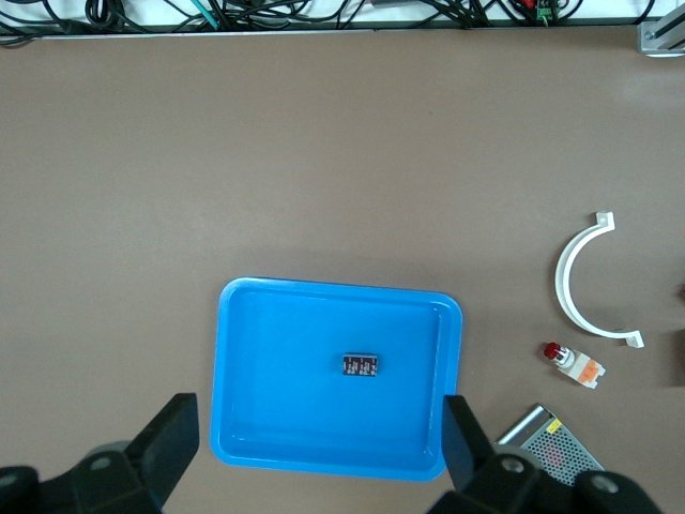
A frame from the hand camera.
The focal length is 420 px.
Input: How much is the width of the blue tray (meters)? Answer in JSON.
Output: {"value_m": 0.330}
